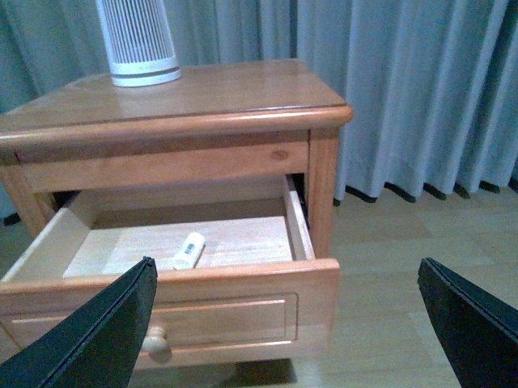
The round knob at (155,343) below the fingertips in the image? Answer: yes
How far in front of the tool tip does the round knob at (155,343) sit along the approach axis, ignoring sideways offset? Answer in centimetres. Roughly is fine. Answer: about 12cm
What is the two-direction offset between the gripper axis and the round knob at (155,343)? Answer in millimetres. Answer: 110mm left, then 212mm down
